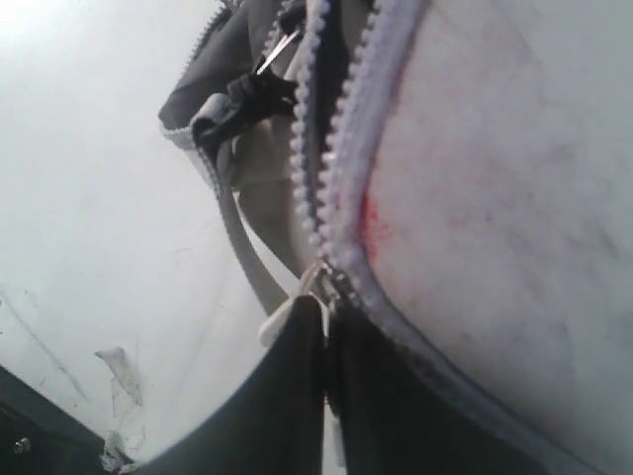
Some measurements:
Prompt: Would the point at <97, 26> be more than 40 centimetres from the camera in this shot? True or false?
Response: False.

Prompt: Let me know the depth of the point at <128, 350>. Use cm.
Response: 27.7 centimetres.

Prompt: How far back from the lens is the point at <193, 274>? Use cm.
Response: 26.8 centimetres.

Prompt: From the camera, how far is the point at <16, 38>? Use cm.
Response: 31.4 centimetres.

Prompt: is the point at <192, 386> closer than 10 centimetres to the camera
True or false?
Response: False.

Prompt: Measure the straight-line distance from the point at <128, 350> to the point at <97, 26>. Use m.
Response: 0.193 metres.

